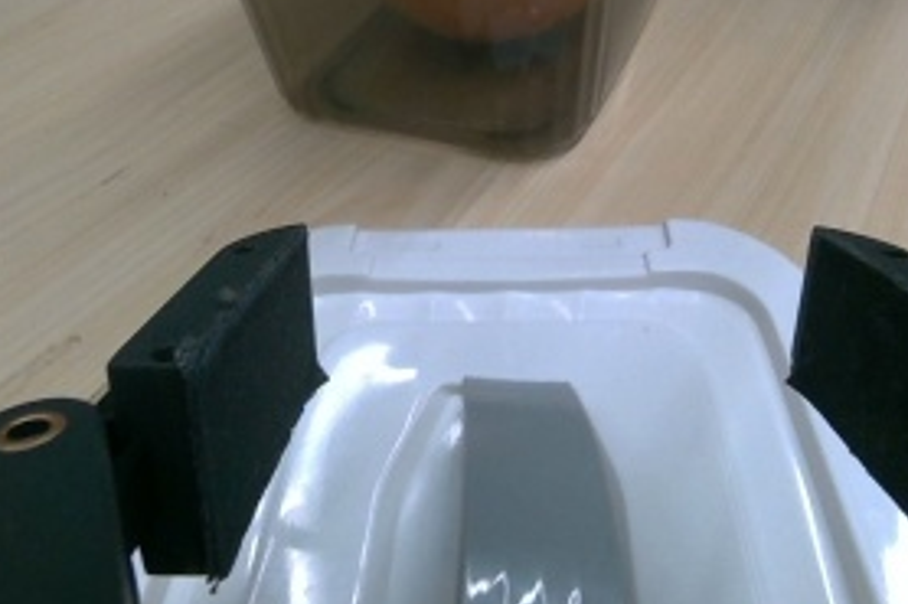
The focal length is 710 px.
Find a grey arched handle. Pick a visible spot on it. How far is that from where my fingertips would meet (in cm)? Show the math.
Where the fingertips would meet: pixel (553, 269), depth ≈ 11.4 cm
Grey arched handle: pixel (537, 481), depth ≈ 12.0 cm
Forward = object depth - fingertip depth = 12.0 - 11.4 = 0.6 cm
Right of the fingertips ≈ -0.2 cm
Down from the fingertips ≈ 3.6 cm
Total distance = √(forward² + right² + down²) = √(0.6² + (-0.2)² + 3.6²) = 3.7 cm
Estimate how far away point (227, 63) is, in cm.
31.9
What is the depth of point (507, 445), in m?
0.127
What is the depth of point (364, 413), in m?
0.173
